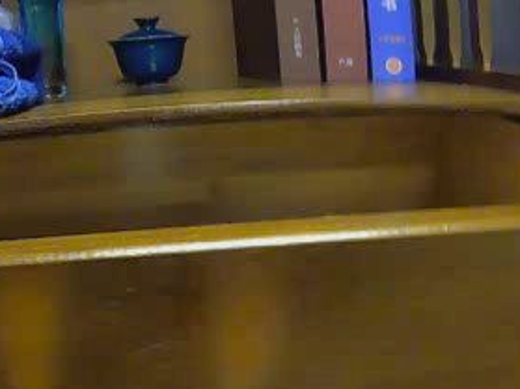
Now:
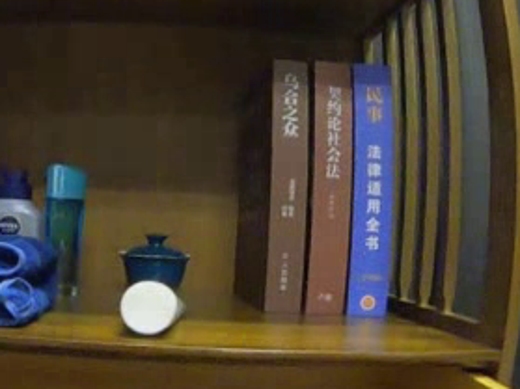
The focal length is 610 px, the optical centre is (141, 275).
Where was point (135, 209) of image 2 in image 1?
[116, 2]
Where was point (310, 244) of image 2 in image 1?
[321, 8]
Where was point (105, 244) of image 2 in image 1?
[89, 40]
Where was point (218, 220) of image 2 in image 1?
[211, 2]
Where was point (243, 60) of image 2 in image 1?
out of view
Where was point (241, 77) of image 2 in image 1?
out of view
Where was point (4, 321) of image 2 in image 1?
out of view
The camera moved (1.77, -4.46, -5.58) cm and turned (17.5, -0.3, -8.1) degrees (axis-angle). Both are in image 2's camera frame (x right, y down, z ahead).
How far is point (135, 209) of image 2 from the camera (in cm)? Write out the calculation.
In image 1: (116, 2)
Lens distortion: too large to triangulate
Depth by eye ≈ 72.0 cm
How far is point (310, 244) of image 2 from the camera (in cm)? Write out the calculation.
In image 1: (321, 8)
Lens distortion: too large to triangulate
Depth by eye ≈ 55.1 cm
